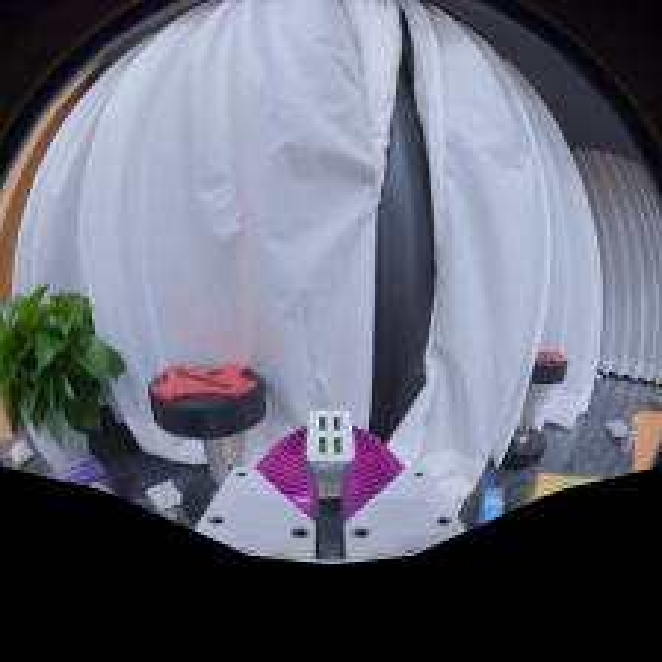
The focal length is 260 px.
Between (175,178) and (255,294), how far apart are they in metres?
0.200

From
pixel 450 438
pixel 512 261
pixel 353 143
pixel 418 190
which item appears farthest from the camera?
pixel 450 438

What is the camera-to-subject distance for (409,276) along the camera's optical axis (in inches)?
13.00

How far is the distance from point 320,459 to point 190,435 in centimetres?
20.7

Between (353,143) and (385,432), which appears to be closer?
(353,143)

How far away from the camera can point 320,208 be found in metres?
0.266

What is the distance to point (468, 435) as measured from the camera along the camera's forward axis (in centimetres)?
33.5

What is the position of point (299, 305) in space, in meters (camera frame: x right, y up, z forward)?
(-0.035, 0.027, 0.289)

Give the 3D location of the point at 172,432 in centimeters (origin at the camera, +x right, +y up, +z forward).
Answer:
(-17.9, -11.6, 23.5)

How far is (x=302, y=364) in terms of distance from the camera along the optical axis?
0.325m

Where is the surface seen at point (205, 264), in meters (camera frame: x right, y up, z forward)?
(-0.161, 0.084, 0.296)

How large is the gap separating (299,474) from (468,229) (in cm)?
35.5

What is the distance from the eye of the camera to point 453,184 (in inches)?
11.84

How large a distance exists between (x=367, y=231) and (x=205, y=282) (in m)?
0.218

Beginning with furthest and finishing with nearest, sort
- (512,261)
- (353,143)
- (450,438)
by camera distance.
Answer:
(450,438) > (512,261) > (353,143)

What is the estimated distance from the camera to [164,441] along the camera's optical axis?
1.276ft

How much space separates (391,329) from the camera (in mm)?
336

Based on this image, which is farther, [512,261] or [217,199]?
[512,261]

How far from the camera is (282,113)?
0.204 meters

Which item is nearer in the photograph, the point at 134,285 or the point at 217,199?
the point at 217,199

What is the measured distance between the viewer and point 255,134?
8.30 inches

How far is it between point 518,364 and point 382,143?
377mm

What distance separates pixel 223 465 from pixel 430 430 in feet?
1.026
